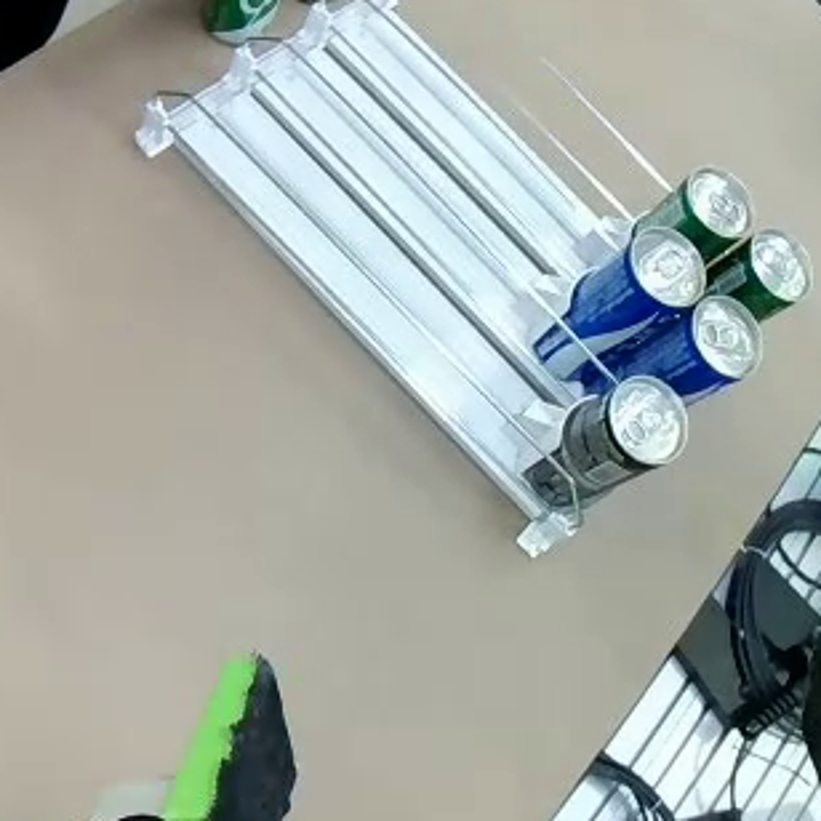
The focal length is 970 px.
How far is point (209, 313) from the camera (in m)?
0.584
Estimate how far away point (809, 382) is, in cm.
76.6
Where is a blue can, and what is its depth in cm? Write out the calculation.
Pixel: (654, 278)
Edges: (592, 272), (640, 330)
Apparent size = sqrt((640 - 592)^2 + (330 - 272)^2) = 75 px
Actual size: about 4.6 cm
Distance = focal length * actual size / apparent size = 970 * 4.6 / 75 = 59.5 cm
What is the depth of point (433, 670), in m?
0.570
